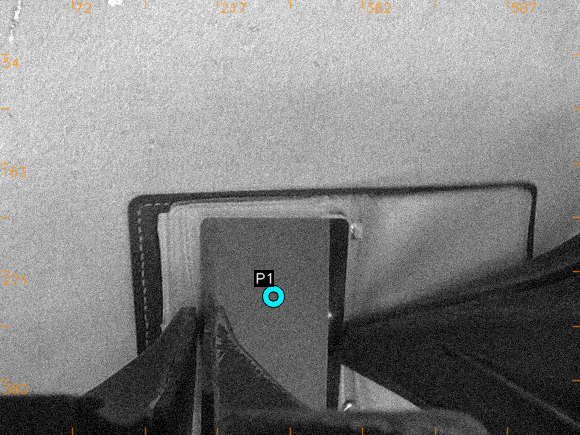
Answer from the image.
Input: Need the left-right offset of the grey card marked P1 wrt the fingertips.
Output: right by 2.5 centimetres
